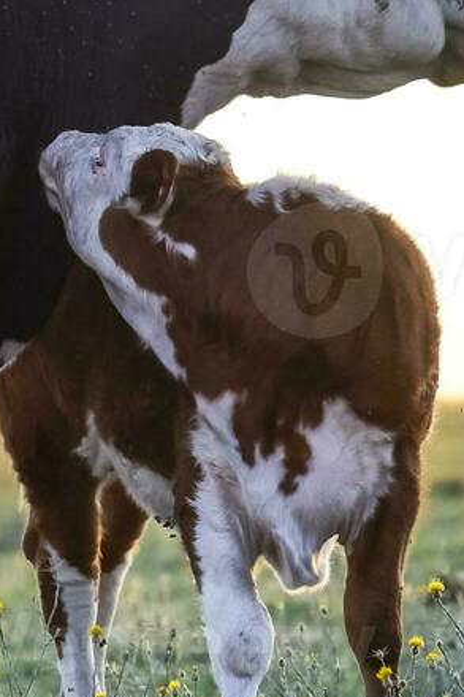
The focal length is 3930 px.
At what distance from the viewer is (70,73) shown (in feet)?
37.7

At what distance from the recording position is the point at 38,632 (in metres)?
17.2

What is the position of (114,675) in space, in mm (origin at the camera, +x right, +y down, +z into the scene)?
(-399, 1114, 13419)

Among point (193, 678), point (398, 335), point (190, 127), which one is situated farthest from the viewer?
point (193, 678)

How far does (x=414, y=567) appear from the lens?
20.6 m

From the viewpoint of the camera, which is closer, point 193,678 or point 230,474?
point 230,474

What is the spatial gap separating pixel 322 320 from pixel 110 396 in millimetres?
1352

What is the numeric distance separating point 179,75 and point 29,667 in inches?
205

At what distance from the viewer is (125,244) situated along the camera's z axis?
36.1 feet

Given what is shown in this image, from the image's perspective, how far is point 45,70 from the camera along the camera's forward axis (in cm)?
1134

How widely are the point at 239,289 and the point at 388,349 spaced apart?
493 millimetres

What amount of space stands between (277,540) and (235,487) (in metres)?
0.21

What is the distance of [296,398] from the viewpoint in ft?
33.5

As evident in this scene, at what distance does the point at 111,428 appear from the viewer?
37.7 ft

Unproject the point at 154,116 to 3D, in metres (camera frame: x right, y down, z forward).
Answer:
(-0.24, -0.71, 12.04)

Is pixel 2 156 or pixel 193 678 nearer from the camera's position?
pixel 2 156

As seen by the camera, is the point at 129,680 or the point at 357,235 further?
the point at 129,680

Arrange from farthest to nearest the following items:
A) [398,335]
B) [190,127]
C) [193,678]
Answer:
[193,678] → [190,127] → [398,335]

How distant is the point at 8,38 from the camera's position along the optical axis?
438 inches

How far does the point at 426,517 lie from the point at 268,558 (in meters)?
15.7

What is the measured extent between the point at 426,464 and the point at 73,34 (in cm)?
176

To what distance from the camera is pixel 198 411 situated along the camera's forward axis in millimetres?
10597

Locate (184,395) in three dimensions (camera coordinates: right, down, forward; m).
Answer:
(-0.13, 0.13, 10.77)
